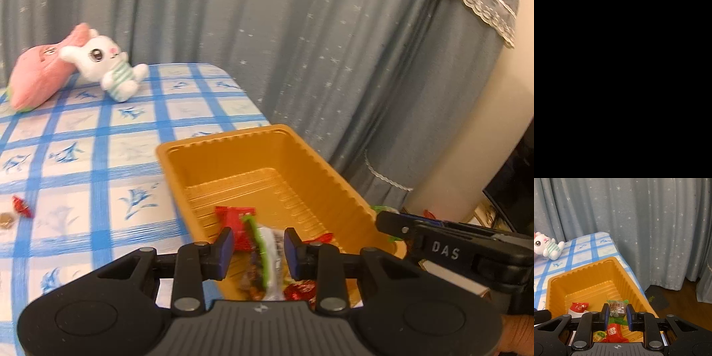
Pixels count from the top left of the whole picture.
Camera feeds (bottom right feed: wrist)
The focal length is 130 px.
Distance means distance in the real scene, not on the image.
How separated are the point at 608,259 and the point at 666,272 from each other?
93.1 cm

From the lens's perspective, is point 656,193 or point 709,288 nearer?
point 656,193

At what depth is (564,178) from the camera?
1.733 feet

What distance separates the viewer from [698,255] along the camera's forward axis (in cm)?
110.1

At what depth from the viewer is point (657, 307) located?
1.145 meters

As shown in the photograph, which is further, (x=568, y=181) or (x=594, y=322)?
(x=568, y=181)

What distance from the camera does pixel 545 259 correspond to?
590mm

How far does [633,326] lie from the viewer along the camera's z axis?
8.9 centimetres

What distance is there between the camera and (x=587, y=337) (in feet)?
0.195

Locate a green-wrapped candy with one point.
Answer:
[617,308]

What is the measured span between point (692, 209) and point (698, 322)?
0.944 metres

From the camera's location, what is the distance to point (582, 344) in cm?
5.3

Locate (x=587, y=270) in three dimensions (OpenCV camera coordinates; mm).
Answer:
(-102, 9, 365)

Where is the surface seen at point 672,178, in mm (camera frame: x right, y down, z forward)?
(351, -631, 710)

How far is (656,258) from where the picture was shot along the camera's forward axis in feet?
3.698

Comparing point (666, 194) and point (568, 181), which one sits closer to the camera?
point (568, 181)

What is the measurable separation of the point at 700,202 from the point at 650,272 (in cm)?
80.7

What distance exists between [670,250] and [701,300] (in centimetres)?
61.1
